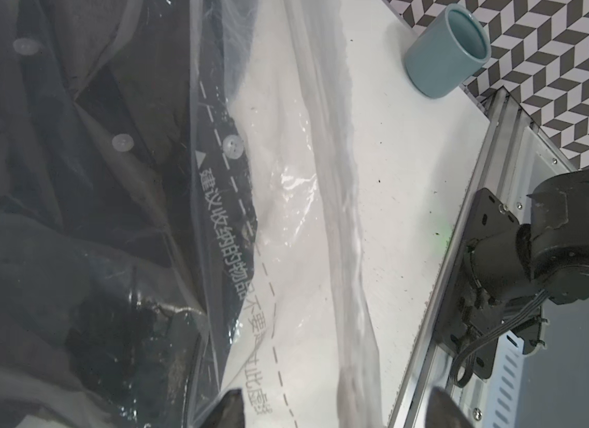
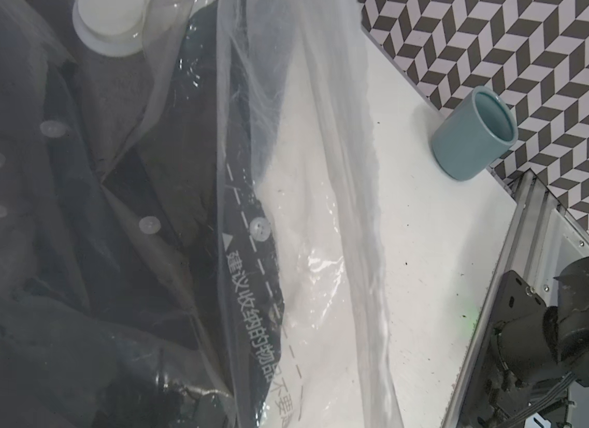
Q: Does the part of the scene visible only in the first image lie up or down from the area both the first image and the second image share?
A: down
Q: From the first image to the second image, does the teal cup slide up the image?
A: no
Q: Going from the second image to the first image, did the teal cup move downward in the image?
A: no
